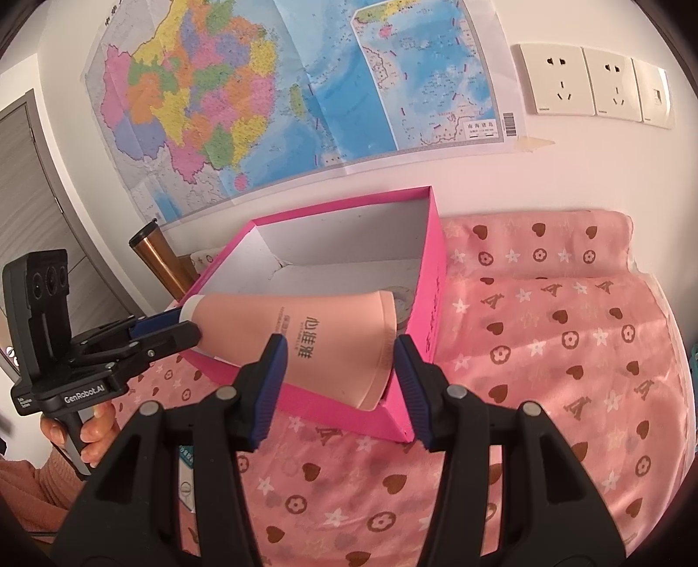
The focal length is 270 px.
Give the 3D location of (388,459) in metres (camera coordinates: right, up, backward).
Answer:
(0.041, -0.155, -0.181)

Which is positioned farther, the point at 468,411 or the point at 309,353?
the point at 309,353

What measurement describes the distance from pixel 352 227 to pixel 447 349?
199 millimetres

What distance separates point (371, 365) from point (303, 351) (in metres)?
0.034

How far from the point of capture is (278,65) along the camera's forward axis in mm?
266

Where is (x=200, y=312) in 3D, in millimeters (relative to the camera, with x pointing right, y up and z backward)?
(-99, -28, -175)

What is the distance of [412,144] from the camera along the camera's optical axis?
0.287 m

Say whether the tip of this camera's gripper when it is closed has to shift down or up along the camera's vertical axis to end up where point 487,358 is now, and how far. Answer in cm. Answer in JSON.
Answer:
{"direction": "down", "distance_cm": 4.2}

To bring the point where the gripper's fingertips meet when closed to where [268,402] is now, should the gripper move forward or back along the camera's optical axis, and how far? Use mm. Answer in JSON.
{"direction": "back", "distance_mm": 49}

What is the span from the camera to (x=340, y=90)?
270 millimetres

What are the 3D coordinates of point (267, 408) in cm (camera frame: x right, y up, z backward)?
(-2.4, -4.5, -7.8)

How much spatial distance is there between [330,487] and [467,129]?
0.385 m

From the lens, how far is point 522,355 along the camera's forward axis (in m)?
0.198

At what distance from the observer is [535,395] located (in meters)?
0.163

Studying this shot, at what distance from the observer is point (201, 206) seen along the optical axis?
512mm

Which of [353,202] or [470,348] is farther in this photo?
[353,202]

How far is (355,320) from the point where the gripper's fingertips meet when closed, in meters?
0.015

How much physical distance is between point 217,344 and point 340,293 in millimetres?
220

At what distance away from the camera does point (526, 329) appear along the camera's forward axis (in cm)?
21.8

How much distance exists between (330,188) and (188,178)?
1.059ft

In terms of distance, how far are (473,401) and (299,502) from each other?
0.204 meters

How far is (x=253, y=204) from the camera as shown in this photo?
0.454m

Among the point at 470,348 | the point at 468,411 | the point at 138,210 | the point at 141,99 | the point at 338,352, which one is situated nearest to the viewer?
the point at 468,411

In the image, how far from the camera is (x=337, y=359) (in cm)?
12.4

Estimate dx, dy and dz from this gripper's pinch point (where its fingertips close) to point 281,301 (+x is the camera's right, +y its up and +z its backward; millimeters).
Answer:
(-34, 20, -23)

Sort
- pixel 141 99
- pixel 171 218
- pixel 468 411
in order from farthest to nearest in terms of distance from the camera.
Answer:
pixel 171 218 > pixel 141 99 > pixel 468 411
